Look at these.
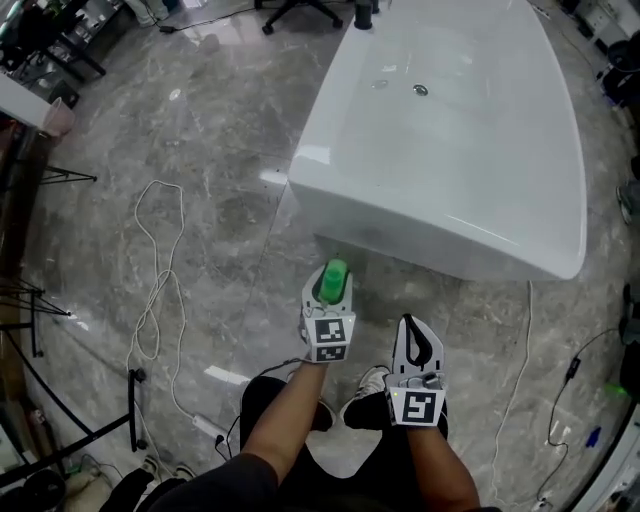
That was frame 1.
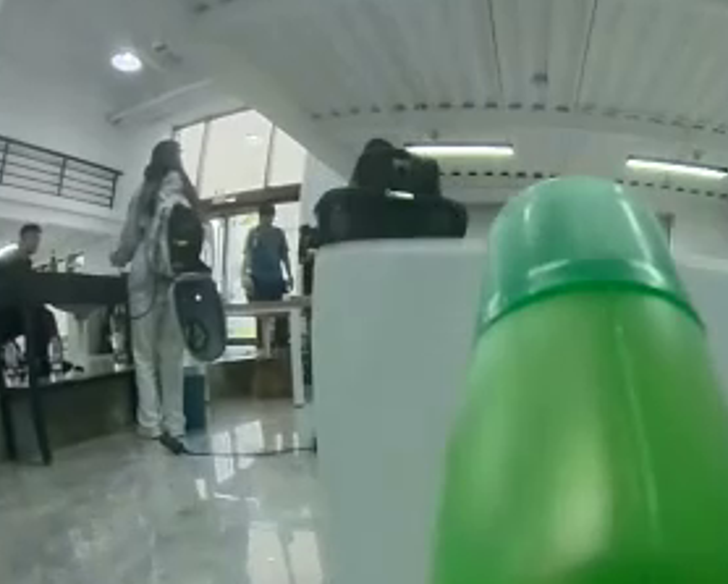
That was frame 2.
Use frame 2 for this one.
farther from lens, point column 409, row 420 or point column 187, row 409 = Point column 187, row 409.
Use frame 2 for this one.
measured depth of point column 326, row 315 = 8.9 in.
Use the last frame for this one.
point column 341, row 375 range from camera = 8.6 in.
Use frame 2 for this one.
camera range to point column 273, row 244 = 191.9 in.
